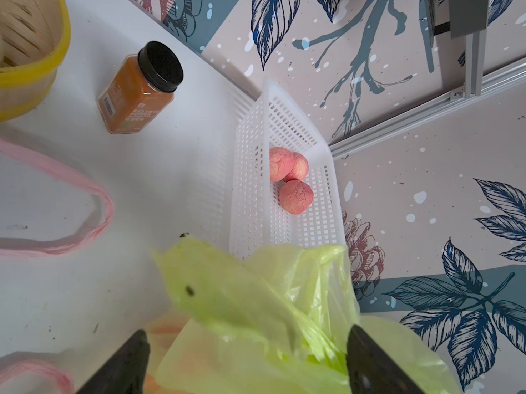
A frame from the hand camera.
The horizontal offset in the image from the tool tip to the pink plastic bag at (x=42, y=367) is 15.8 cm to the left.
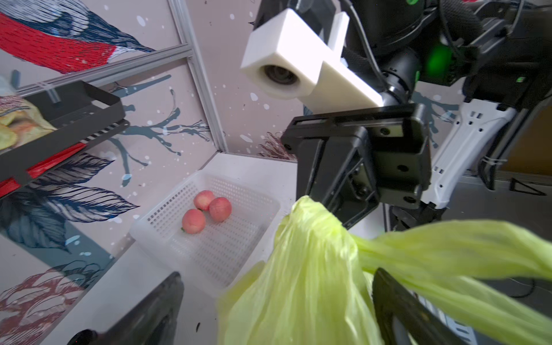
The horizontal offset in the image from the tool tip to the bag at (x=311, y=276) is 1.7 cm to the right.
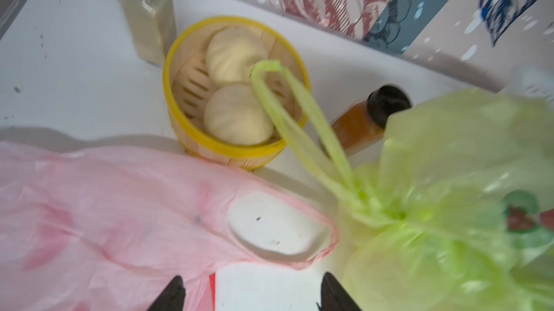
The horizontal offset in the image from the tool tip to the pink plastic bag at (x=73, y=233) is 17.1 cm to the left.
